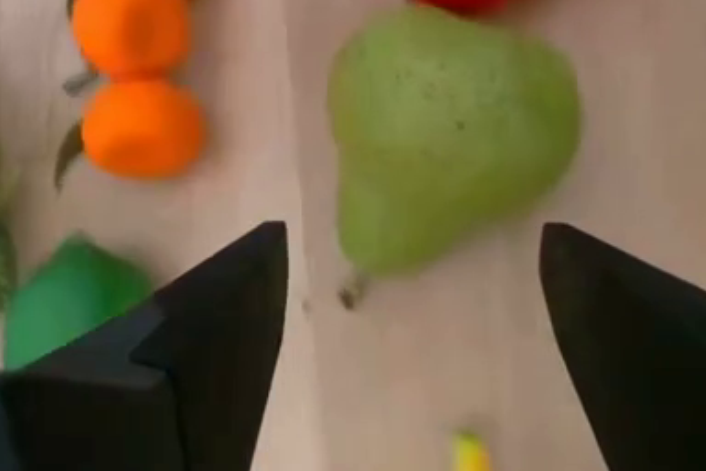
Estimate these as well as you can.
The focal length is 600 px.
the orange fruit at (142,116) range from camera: 21.4 cm
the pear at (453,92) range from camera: 16.0 cm
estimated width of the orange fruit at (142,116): 4.4 cm
